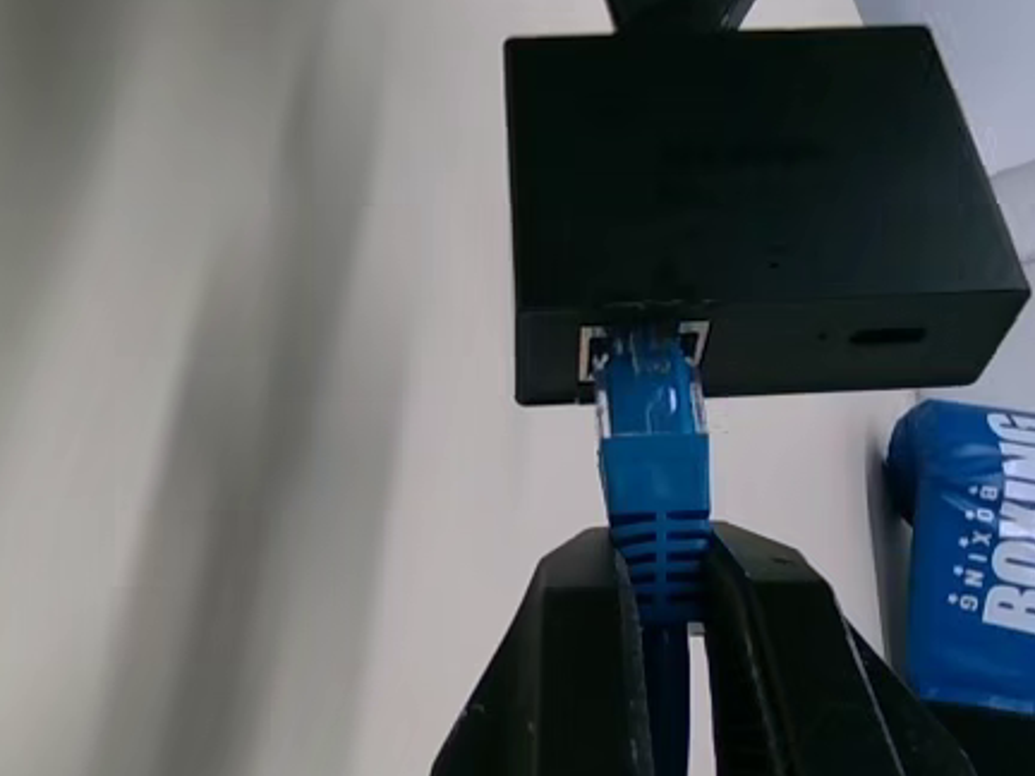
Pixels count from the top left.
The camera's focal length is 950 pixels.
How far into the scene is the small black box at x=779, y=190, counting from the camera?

about 10.6 centimetres

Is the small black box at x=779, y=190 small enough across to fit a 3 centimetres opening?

no

